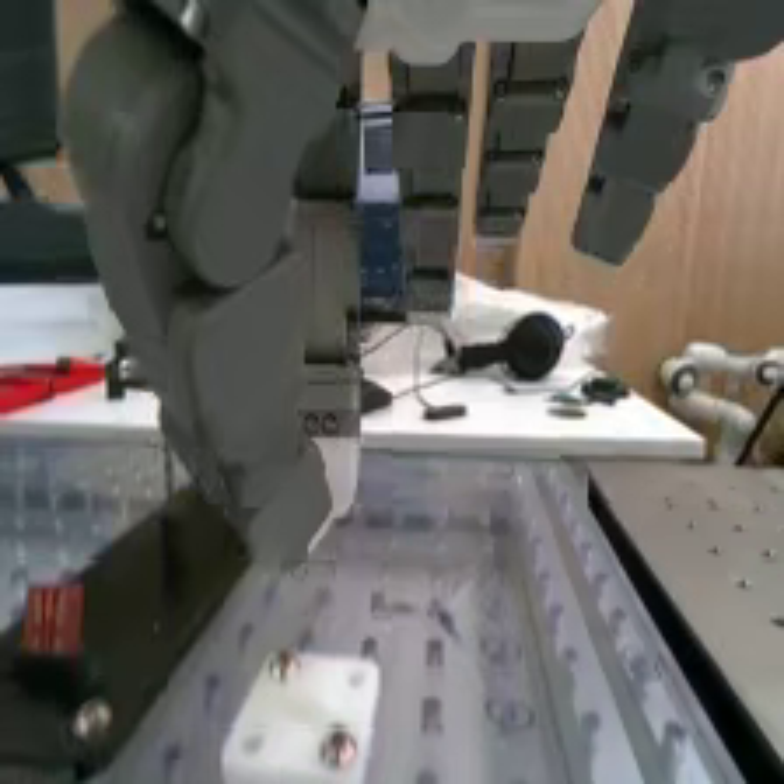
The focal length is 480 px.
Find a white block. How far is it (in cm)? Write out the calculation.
Location: (292, 743)
Edge pixels: (239, 717), (376, 717)
Apparent span = 376 - 239 = 137 px
Physical span ≈ 4.0 cm
Distance from the camera = focal length * physical span / apparent span = 480 * 4.0 / 137 = 14.0 cm
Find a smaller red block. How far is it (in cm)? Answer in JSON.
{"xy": [54, 621], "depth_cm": 15.4}
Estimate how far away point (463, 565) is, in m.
0.230
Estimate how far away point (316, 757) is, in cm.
13.0
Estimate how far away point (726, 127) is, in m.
2.244
